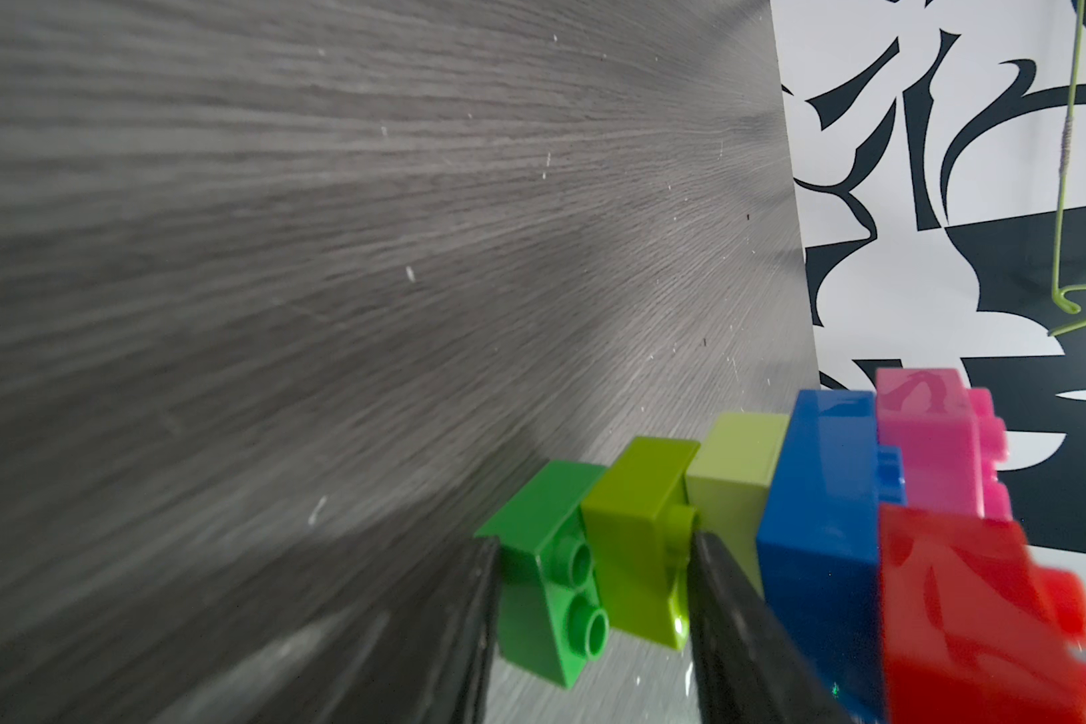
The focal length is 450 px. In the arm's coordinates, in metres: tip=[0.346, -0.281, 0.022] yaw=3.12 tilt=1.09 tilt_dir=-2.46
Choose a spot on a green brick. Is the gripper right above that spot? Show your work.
Green brick: at (548, 583)
Going straight down, the gripper lands at: (578, 564)
Error right in the image: about -0.018 m
Error up in the image: about 0.004 m
Image right, in the arm's axes = (cos(yaw), sin(yaw)) = (cos(3.12), sin(3.12)) = (-1.000, 0.022)
Image up, in the arm's axes = (-sin(yaw), cos(yaw)) = (-0.022, -1.000)
Move = error right * image right + error up * image up = -0.018 * (-1.000, 0.022) + 0.004 * (-0.022, -1.000) = (0.018, -0.004) m
New position = tip + move = (0.346, -0.281) + (0.018, -0.004) = (0.364, -0.285) m
Distance to move = sqrt(0.018^2 + (-0.004)^2) = 0.018 m
Lined up (within 0.02 m)? 0.018 < 0.02, so yes
